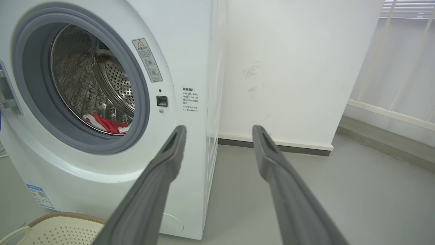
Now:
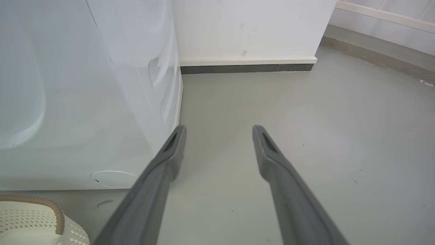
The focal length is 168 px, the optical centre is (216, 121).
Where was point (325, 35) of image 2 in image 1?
[342, 126]
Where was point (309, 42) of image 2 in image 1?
[324, 133]
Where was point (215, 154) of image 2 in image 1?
[238, 218]
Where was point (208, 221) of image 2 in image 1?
out of view
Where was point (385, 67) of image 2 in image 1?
[402, 160]
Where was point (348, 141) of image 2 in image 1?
[363, 227]
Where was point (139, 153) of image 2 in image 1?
[191, 201]
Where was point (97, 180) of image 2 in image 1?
hidden
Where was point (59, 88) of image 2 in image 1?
hidden
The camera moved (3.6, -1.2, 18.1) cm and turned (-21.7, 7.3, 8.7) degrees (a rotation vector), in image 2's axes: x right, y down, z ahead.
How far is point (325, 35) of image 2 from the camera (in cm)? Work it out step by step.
Same point in image 1: (342, 126)
Lens distortion: small
Corrected for the turn = (342, 126) rotated by (21.7, -7.3, -8.7) degrees = (314, 44)
Parallax in x = 314 - 325 = -11 px
Pixels from centre = 314 - 216 = 98 px
Depth = (focal length * move right - pixels from centre * move ahead) / parallax = (168 * 3.6 - 98 * 18.1) / (-11) = (604.8 - 1773.8) / (-11) = -1169 / (-11) = 106.3 cm
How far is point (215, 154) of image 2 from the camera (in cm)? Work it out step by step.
Same point in image 1: (238, 218)
Lens distortion: small
Corrected for the turn = (238, 218) rotated by (21.7, -7.3, -8.7) degrees = (223, 143)
Parallax in y = 143 - 154 = -11 px
Pixels from centre = 143 - 121 = 22 px
Depth = (focal length * move down - pixels from centre * move ahead) / parallax = (168 * (-1.2) - 22 * 18.1) / (-11) = (-201.6 - 398.2) / (-11) = -599.8 / (-11) = 54.5 cm
